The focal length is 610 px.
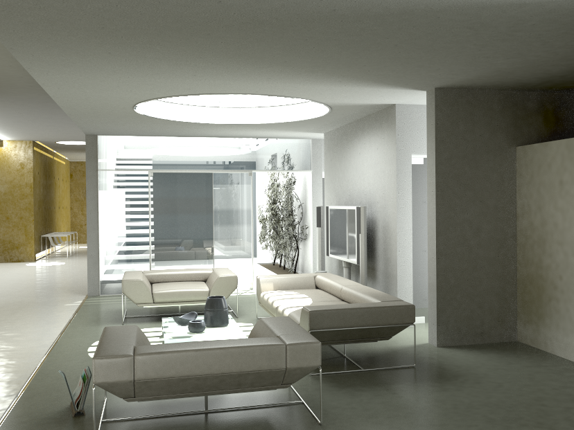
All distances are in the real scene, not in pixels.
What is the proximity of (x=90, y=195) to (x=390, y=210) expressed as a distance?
17.7 ft

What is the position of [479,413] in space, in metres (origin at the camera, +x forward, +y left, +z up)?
(4.36, -1.38, -1.42)

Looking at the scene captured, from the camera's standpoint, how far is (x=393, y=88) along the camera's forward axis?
637 cm

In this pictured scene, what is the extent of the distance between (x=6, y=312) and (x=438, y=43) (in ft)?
23.8

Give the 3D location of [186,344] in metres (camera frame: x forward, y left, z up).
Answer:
(4.12, 0.66, -0.86)

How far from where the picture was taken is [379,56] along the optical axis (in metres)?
4.95

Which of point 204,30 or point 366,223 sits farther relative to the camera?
point 366,223

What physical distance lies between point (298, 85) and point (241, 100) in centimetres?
260

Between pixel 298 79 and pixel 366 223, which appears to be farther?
pixel 366 223

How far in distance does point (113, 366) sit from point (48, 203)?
16905 mm

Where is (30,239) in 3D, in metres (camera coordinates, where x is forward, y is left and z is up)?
(16.94, 6.93, -0.67)

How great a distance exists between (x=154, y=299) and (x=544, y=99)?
5.25 metres

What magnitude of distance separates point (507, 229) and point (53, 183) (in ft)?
56.2

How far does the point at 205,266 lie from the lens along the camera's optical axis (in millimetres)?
10800

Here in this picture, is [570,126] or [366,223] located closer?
[570,126]

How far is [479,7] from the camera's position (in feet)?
12.2

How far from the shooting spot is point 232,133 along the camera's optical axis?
10409 millimetres

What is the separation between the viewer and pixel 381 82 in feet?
19.8

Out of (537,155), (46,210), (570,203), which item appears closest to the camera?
(570,203)

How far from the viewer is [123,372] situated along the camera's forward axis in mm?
3890

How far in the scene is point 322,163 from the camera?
11.3 m

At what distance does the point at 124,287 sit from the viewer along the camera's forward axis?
788 cm

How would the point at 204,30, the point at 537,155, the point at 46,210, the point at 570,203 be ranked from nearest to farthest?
the point at 204,30
the point at 570,203
the point at 537,155
the point at 46,210
